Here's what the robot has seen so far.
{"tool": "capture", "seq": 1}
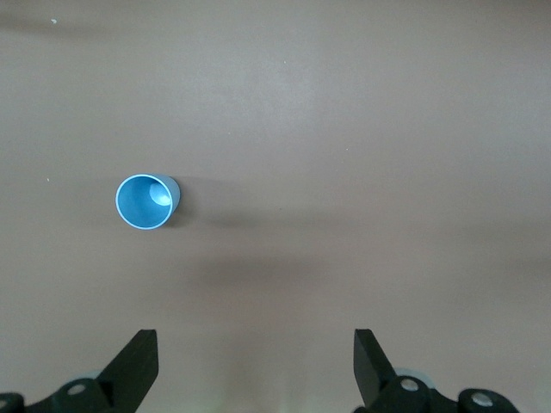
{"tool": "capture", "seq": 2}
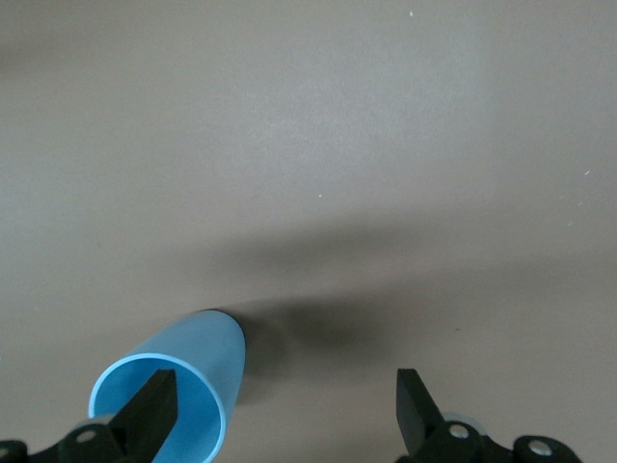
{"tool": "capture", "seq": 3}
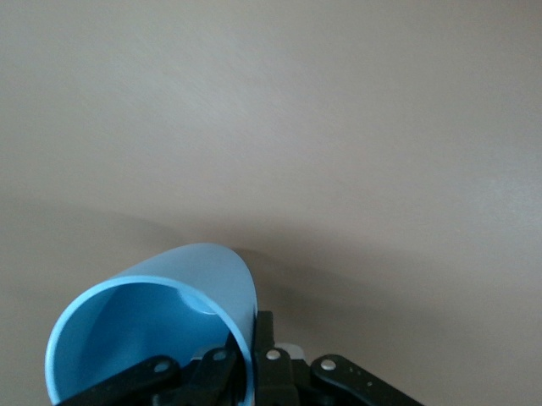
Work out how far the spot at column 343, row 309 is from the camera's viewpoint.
The depth of the spot at column 343, row 309 is 28.1 centimetres.
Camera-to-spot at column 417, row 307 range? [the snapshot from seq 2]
Looking through the camera, the spot at column 417, row 307 is about 28.8 centimetres away.
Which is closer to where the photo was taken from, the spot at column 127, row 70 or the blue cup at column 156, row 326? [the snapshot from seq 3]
Measured from the camera, the closer of the spot at column 127, row 70 and the blue cup at column 156, row 326 is the blue cup at column 156, row 326.
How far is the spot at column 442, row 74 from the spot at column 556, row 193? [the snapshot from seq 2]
The spot at column 556, row 193 lies at a distance from the spot at column 442, row 74 of about 11.9 centimetres.
